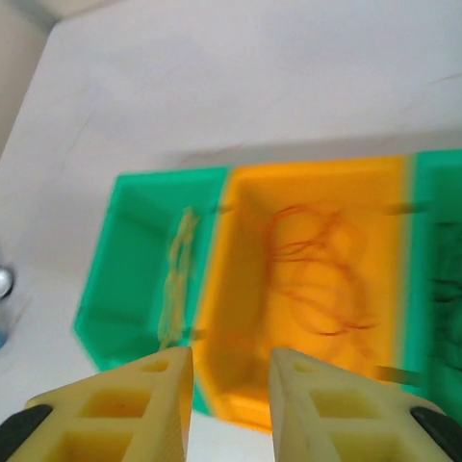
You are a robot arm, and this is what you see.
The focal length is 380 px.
[request] What lateral correction lines the TCP up with the orange bin at x=305, y=273?
[reply] right by 0.062 metres
[request] fingertips to the orange bin at x=305, y=273, forward component along the gripper's pointing direction only?
[reply] around 0.190 metres
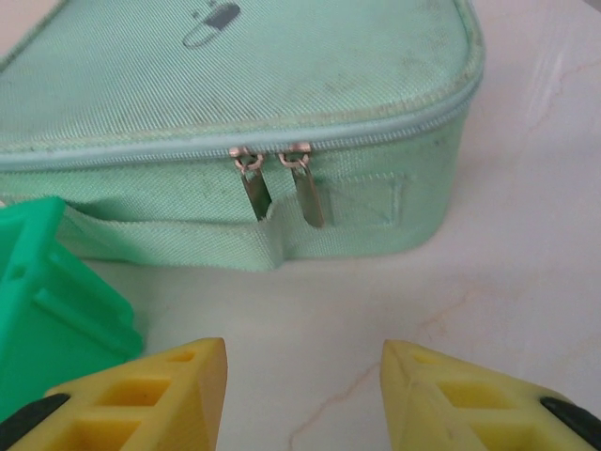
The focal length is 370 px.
[request] What lateral correction lines the TCP up with the mint zip pouch at x=237, y=133?
[reply] left by 0.024 metres
[request] fingertips to the mint zip pouch at x=237, y=133, forward component along the gripper's pointing direction only?
[reply] around 0.063 metres
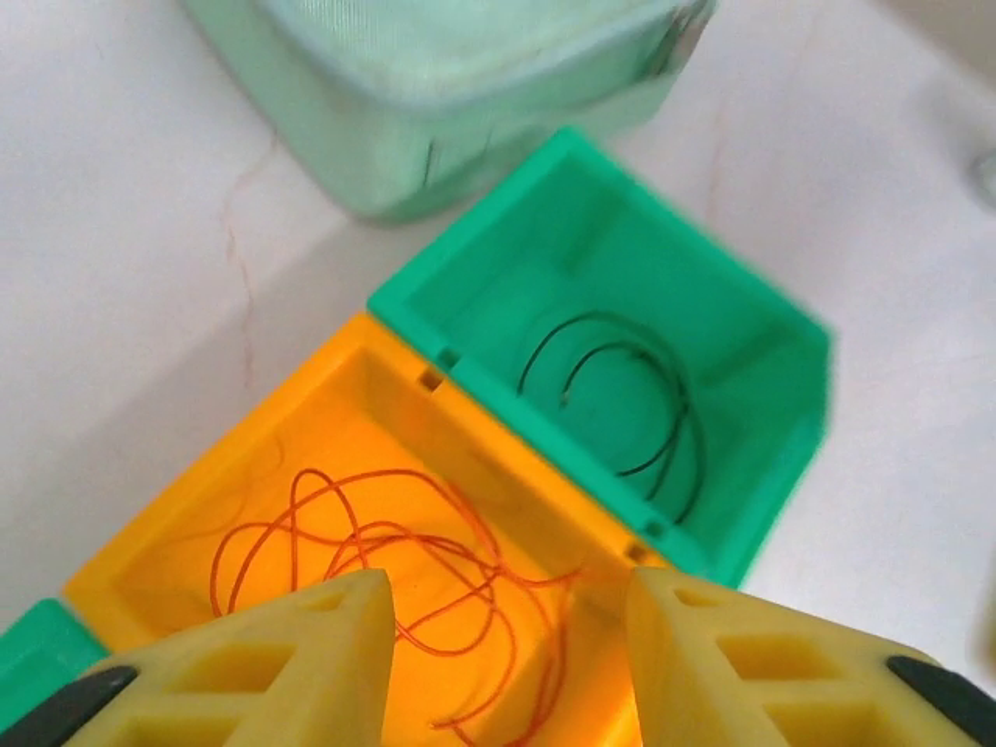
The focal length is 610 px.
[request] What lateral correction lines the TCP up with the orange bin at x=364, y=408?
[reply] left by 0.059 metres
[request] fingertips to the green bin at x=648, y=364, forward component along the gripper's pointing direction only?
[reply] around 0.210 metres
